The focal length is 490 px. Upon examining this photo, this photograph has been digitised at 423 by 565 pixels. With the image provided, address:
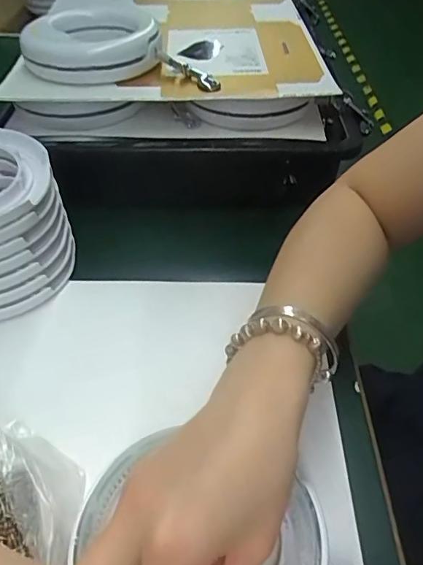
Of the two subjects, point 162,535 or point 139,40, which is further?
point 139,40

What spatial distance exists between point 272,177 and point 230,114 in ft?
0.221

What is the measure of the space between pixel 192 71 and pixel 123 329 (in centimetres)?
24.4

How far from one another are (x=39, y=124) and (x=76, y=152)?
0.179ft

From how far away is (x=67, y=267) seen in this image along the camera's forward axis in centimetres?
41.8

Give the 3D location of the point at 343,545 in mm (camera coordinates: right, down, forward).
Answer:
(75, 149, 274)

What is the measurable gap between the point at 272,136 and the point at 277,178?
0.040m

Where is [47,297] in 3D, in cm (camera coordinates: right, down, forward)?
(-13.5, 1.2, 39.9)

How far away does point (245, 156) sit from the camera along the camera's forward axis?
43.9 centimetres

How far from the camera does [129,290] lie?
0.422m

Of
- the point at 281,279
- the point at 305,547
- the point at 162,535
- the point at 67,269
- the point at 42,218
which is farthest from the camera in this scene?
the point at 67,269

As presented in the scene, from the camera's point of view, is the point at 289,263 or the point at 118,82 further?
the point at 118,82

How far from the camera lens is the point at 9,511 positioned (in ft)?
0.893

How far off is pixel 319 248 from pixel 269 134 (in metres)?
0.203

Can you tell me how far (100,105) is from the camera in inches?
16.91

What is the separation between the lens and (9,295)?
1.232ft

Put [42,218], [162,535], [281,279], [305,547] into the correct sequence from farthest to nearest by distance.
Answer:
[42,218] → [281,279] → [305,547] → [162,535]

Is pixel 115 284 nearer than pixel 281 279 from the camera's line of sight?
No

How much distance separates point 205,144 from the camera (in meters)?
0.439

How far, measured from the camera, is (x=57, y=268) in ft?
1.323

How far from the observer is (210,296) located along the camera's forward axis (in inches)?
16.92

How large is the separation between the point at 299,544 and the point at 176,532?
97 mm

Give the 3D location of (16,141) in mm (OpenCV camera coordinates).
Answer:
(-163, -118, 407)
